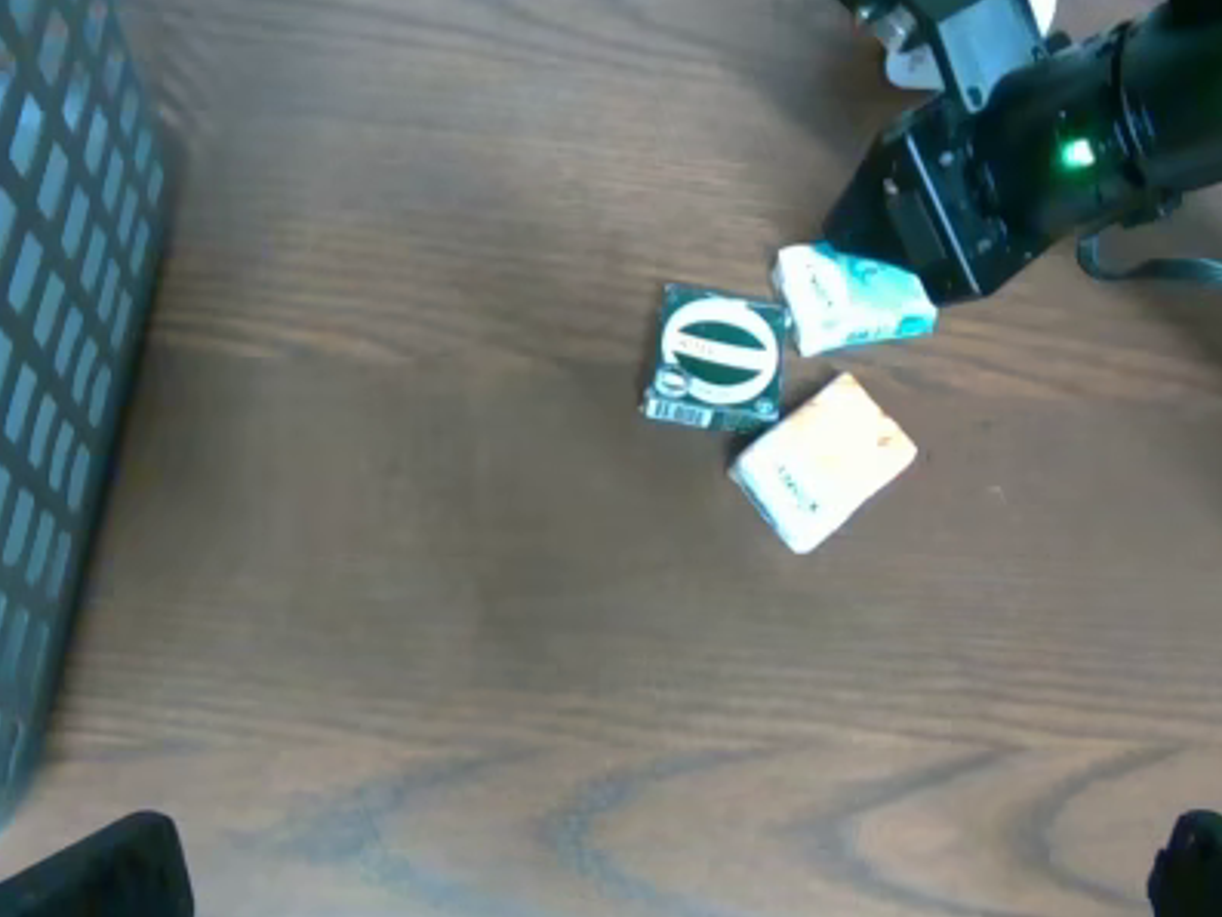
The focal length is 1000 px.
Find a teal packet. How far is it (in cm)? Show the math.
Position in the image: (712, 392)
Opposite edges: (706, 430), (732, 297)
Span in pixels = sqrt((732 - 706)^2 + (430 - 297)^2) = 136 px
Physical span ≈ 6.7 cm
Depth = focal length * physical span / span in pixels = 1000 * 6.7 / 136 = 49.3 cm
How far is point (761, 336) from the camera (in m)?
0.484
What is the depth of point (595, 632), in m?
0.450
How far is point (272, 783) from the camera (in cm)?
41.0
